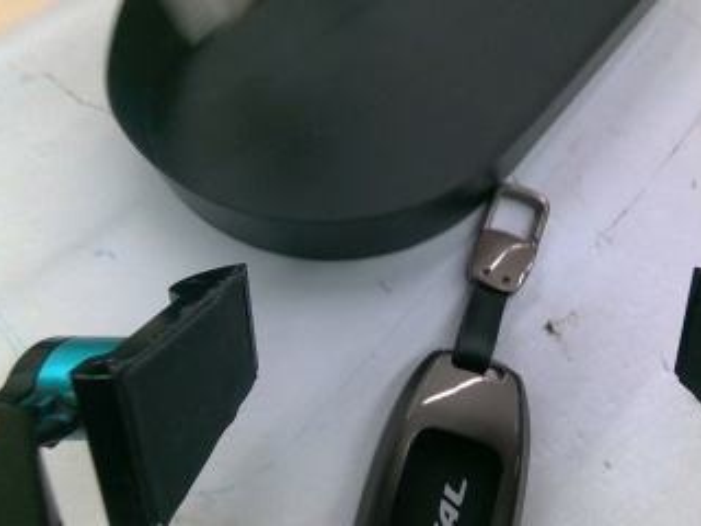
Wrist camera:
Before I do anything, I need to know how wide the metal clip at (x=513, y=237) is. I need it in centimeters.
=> 1.9 cm wide.
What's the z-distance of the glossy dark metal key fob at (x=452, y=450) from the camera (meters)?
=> Roughly 0.125 m.
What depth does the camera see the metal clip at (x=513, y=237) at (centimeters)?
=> 16.4 cm, roughly.
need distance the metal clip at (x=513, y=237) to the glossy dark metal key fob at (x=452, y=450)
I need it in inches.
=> Around 2.9 in.
